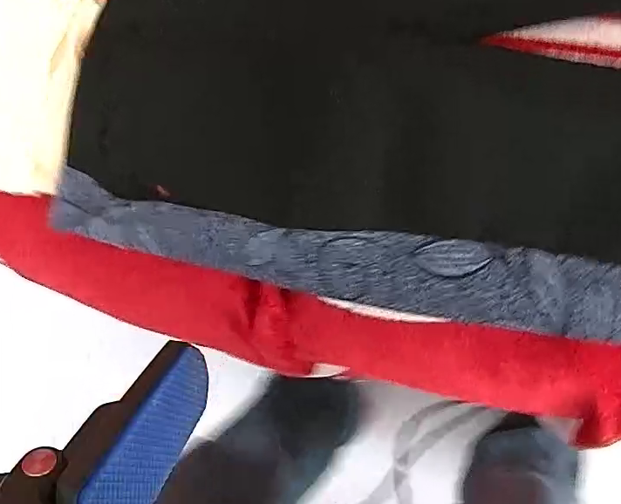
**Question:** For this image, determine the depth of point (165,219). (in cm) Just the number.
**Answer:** 37.8

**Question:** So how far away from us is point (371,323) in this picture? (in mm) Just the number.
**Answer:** 355

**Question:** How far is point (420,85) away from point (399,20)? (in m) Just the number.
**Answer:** 0.059

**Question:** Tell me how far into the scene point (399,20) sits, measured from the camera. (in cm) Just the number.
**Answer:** 31.0

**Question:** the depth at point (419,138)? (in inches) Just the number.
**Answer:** 11.4

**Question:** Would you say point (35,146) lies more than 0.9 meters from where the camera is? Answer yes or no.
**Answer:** No.

